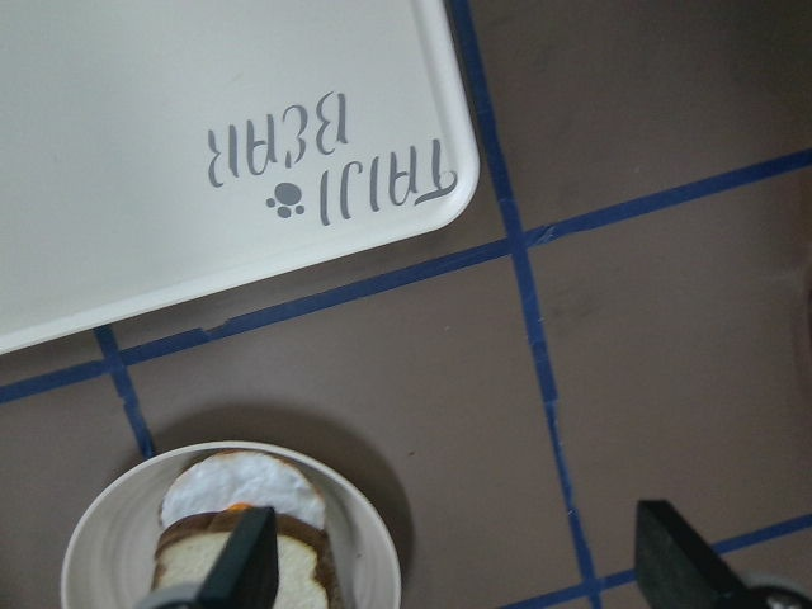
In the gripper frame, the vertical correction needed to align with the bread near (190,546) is 91 mm down.
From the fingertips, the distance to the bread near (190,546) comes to 220 mm.
